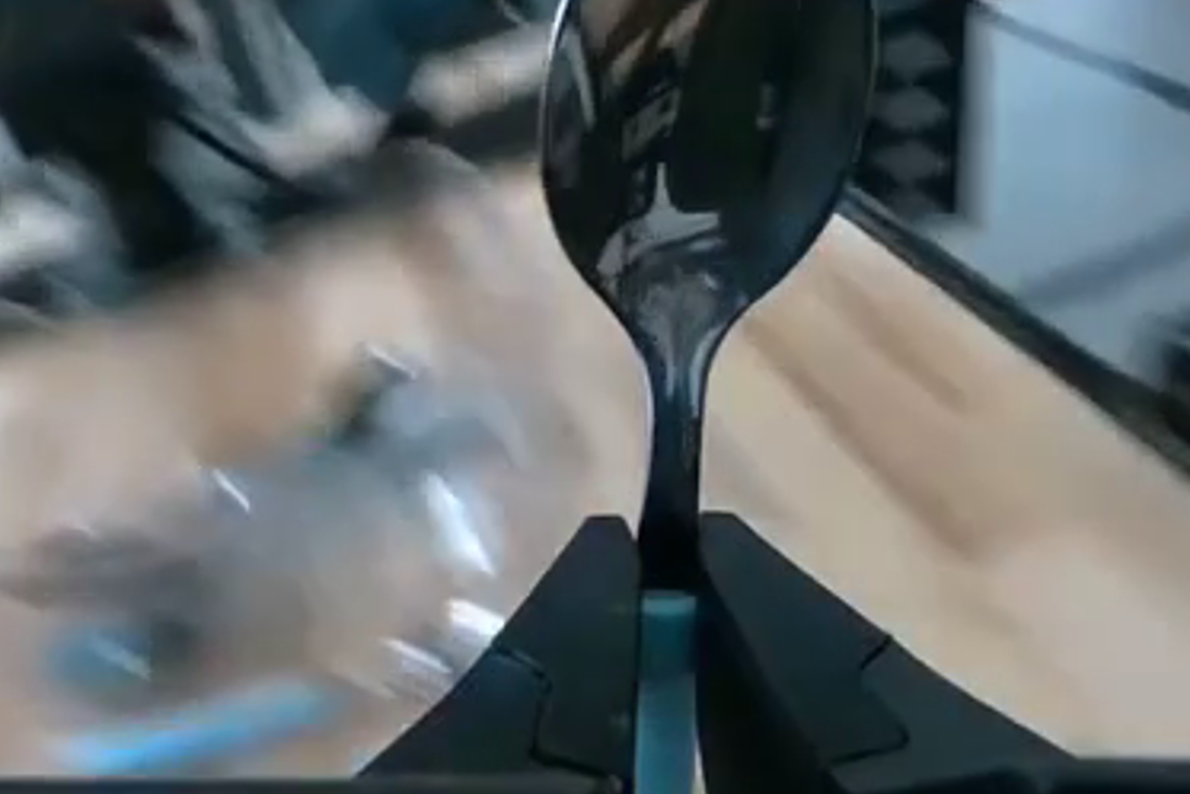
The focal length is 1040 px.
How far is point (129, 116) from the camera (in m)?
0.60
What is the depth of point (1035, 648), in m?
0.34
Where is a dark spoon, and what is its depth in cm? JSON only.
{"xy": [716, 23], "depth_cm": 9.5}
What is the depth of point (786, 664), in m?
0.07
